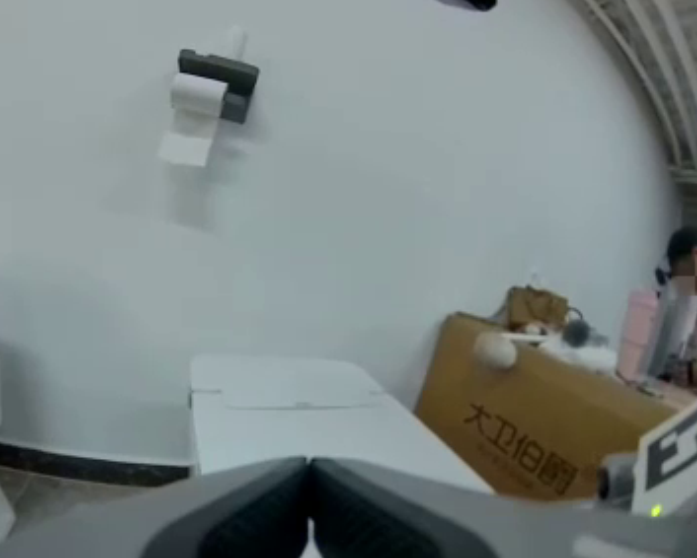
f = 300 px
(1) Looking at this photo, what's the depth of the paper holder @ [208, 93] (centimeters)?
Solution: Maybe 50.8cm.
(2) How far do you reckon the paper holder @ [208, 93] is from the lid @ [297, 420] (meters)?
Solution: Best guess: 0.636m.
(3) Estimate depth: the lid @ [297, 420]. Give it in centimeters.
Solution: Estimated at 42.5cm.
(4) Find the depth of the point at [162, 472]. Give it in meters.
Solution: Approximately 0.641m.
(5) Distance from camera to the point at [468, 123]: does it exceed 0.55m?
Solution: Yes.
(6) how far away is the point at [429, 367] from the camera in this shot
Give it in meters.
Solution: The depth is 1.000m.
